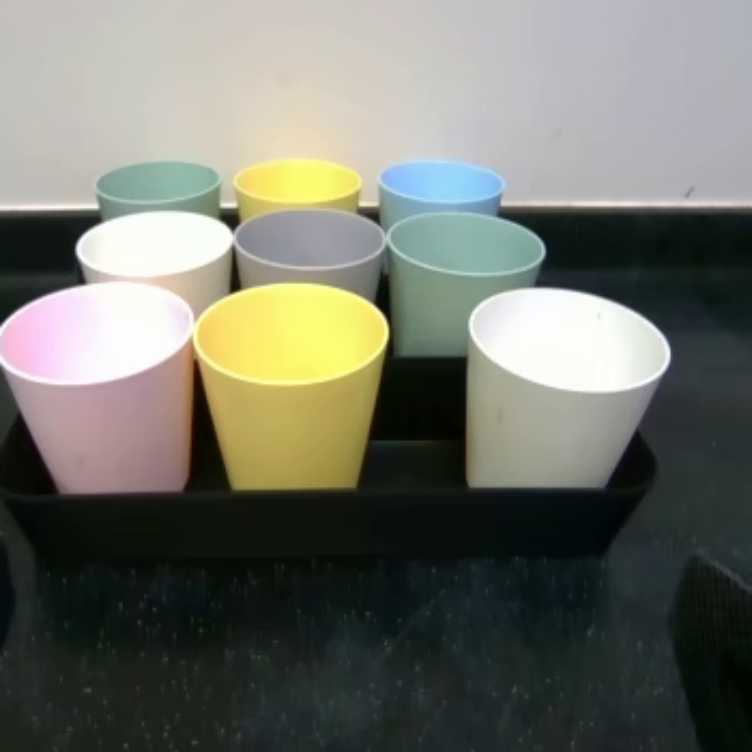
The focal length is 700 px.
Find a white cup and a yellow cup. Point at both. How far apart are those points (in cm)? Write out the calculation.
White cup: at (566, 351), depth ≈ 28.7 cm
Yellow cup: at (288, 336), depth ≈ 30.5 cm
Offset in the image plane ≈ 11.5 cm
Depth offset = 30.5 − 28.7 = 1.8 cm
Total distance = √(offset in the image plane² + depth offset²) = √(11.5² + 1.8²) = 11.6 cm
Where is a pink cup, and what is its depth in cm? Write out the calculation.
Location: (93, 344)
Opposite edges: (93, 286), (93, 493)
Span in pixels = 493 − 286 = 207 px
Real span ≈ 8.7 cm
Depth = focal length × real span ÷ span in pixels = 700 × 8.7 ÷ 207 = 29.4 cm
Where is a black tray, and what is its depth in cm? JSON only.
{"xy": [413, 514], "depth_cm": 27.0}
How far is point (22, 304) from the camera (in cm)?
46.7
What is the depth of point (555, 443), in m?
0.253
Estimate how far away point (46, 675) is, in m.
0.244
